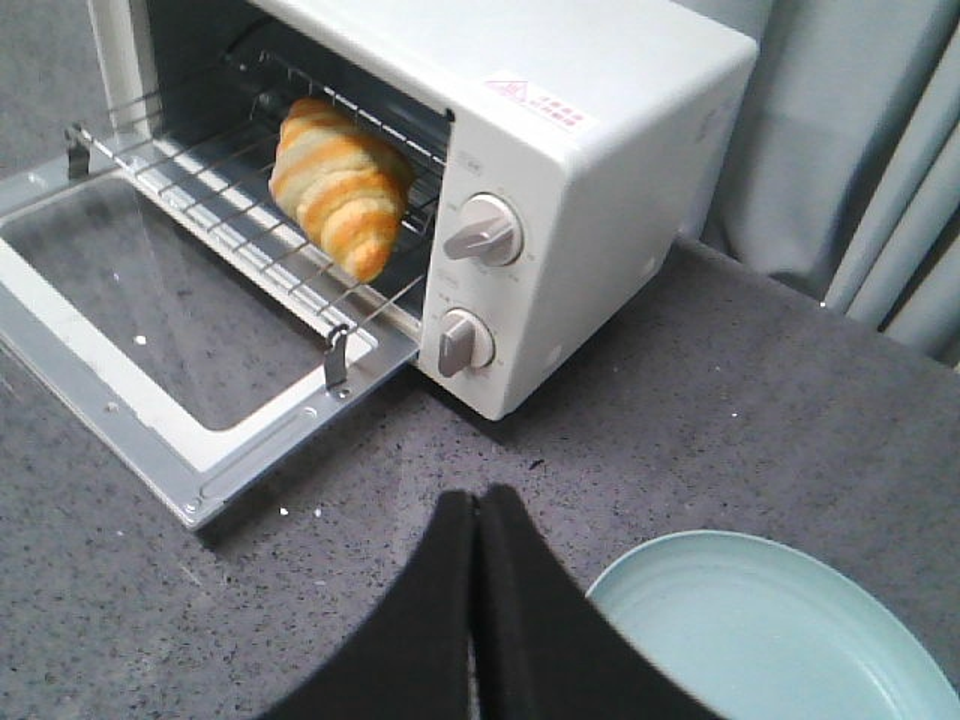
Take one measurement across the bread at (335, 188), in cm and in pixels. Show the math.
True size ≈ 7.3 cm
Edges: (306, 234), (371, 135)
Size in pixels = √((371 − 306)² + (234 − 135)²) = 118 px
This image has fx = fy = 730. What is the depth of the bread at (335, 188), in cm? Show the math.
Distance from the camera = focal length × true size ÷ size in pixels = 730 × 7.3 ÷ 118 = 45.2 cm
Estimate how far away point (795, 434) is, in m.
0.51
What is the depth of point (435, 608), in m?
0.08
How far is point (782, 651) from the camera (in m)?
0.39
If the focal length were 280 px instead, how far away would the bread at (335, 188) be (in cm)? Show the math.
Distance from the camera = focal length × true size ÷ size in pixels = 280 × 7.3 ÷ 118 = 17.3 cm
